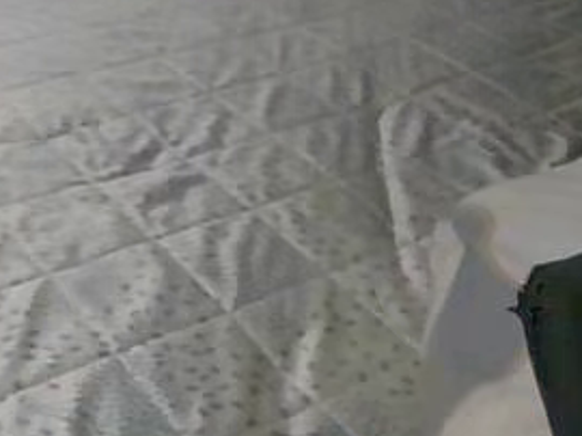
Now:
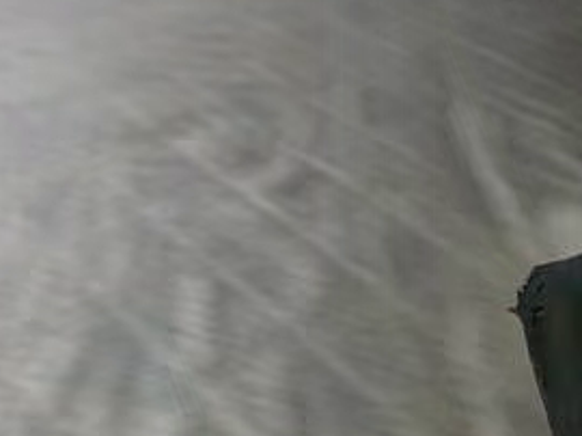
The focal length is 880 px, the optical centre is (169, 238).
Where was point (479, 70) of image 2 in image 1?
[413, 70]
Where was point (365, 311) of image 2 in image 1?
[194, 326]
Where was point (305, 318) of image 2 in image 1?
[127, 332]
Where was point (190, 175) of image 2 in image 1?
[57, 177]
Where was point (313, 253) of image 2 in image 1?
[160, 262]
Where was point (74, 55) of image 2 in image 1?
out of view
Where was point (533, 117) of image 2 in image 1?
[457, 121]
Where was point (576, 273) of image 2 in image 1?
on the gripper
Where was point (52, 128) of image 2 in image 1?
out of view
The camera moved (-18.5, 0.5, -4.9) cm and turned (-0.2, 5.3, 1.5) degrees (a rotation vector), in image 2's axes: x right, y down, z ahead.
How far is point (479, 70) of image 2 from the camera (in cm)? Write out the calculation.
In image 1: (413, 70)
Lens distortion: small
With the camera's turn undone = (413, 70) rotated by (0.2, -5.3, -1.5) degrees = (323, 65)
Parallax in x = 323 - 479 = -156 px
Pixels from centre = 323 - 169 = 154 px
Depth = (focal length × move right - pixels from centre × move ahead) / parallax = (880 × (-18.5) - 154 × (-4.9)) / (-156) = (-16280 - (-754.6)) / (-156) = -15525.4 / (-156) = 99.5 cm
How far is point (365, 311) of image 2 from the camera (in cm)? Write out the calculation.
In image 1: (194, 326)
Lens distortion: small
With the camera's turn undone = (194, 326) rotated by (0.2, -5.3, -1.5) degrees = (115, 323)
Parallax in x = 115 - 365 = -250 px
Pixels from centre = 115 - 169 = -54 px
Depth = (focal length × move right - pixels from centre × move ahead) / parallax = (880 × (-18.5) - (-54) × (-4.9)) / (-250) = (-16280 - 264.6) / (-250) = -16544.6 / (-250) = 66.2 cm
